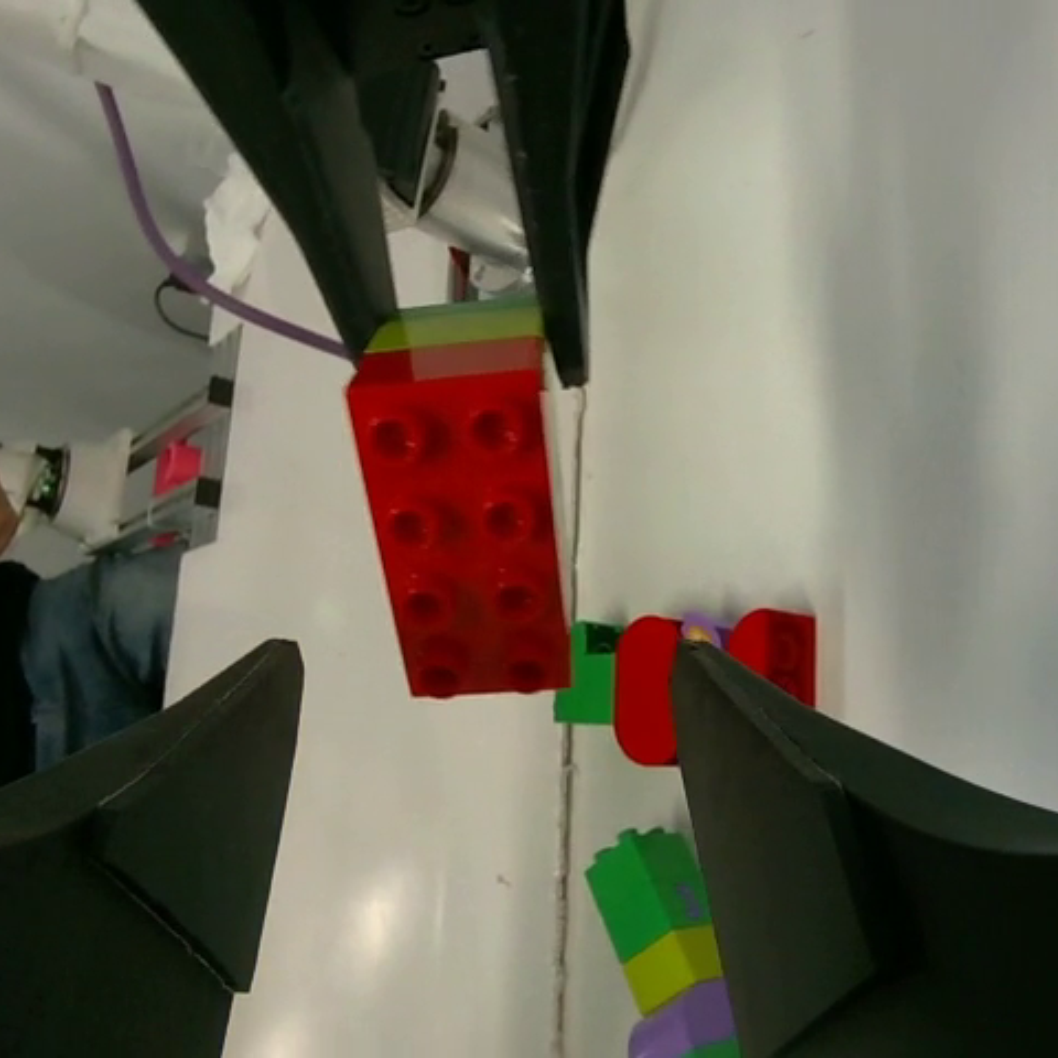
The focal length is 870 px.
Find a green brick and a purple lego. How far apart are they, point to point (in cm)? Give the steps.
Green brick: at (646, 882), depth ≈ 33.1 cm
Purple lego: at (695, 1023), depth ≈ 29.4 cm
Offset in the image plane ≈ 3.6 cm
Depth offset = 33.1 − 29.4 = 3.7 cm
Distance = √(offset in the image plane² + depth offset²) = √(3.6² + 3.7²) = 5.2 cm
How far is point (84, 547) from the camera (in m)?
1.133
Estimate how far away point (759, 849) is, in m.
0.103
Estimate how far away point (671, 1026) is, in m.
0.298
